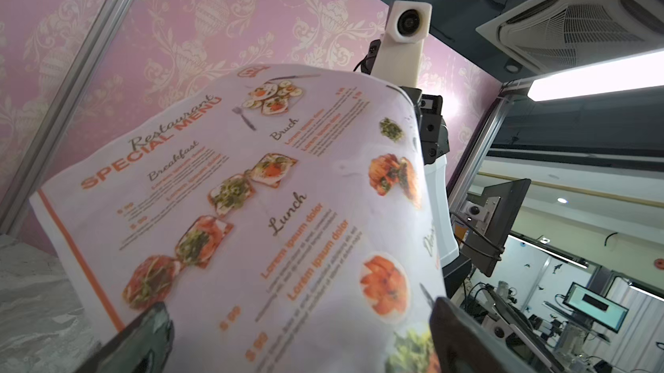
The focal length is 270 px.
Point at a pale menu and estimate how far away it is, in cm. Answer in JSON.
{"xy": [249, 212], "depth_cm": 13.6}
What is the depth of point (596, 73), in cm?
54.3
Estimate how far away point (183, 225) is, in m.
0.13
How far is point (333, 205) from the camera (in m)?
0.14
